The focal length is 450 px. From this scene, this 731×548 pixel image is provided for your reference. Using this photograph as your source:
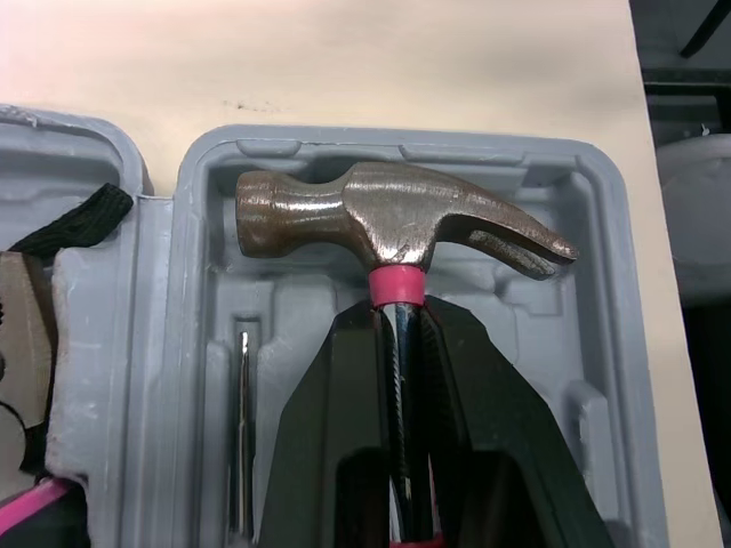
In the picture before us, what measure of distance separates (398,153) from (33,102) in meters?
0.12

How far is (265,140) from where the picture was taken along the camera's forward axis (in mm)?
122

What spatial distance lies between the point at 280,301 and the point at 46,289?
62 mm

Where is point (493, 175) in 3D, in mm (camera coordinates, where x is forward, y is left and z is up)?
(131, -39, 28)

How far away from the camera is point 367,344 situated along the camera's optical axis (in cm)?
7.7

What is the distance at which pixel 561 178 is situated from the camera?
13.3 centimetres

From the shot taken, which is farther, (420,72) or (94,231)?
(420,72)

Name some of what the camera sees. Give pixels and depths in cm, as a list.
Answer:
- open case [548, 160]: 13.0 cm

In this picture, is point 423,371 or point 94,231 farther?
point 94,231

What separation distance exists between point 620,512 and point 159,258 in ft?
0.45

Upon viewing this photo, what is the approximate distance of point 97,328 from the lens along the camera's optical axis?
11.7cm

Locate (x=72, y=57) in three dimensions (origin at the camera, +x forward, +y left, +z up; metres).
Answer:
(0.149, 0.096, 0.071)

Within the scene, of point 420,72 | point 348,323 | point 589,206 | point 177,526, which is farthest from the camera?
point 420,72

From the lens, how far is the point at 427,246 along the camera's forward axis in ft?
0.32

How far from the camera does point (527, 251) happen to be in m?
0.10

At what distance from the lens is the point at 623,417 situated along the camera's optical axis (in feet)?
0.39

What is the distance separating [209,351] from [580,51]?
0.528 feet

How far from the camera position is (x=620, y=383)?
0.391 ft
